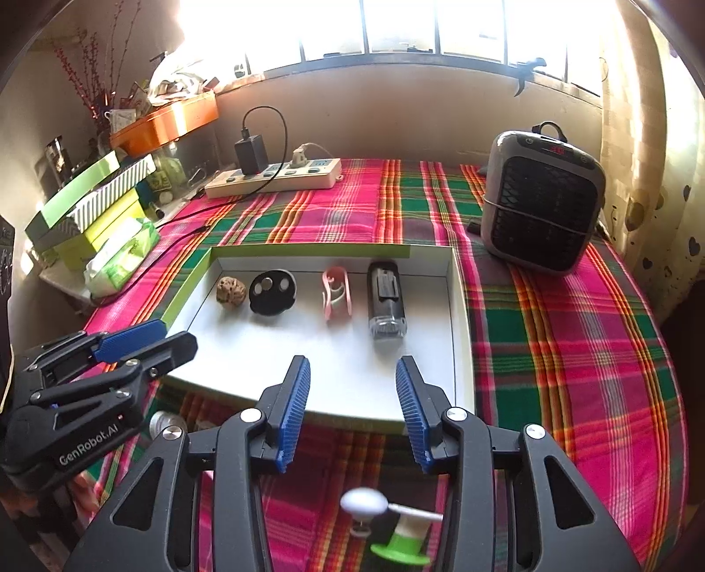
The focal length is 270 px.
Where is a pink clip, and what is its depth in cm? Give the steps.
Location: (336, 287)
Edge pixels: (323, 294), (349, 291)
Apparent span = sqrt((349 - 323)**2 + (294 - 291)**2) = 26 px
Physical span ~ 2.2 cm
Distance from the camera = focal length * physical span / apparent span = 270 * 2.2 / 26 = 22.8 cm
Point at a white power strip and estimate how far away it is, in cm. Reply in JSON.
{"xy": [319, 173], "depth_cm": 38.7}
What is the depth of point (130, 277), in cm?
30.3
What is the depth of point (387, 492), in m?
0.131
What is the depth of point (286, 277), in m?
0.228
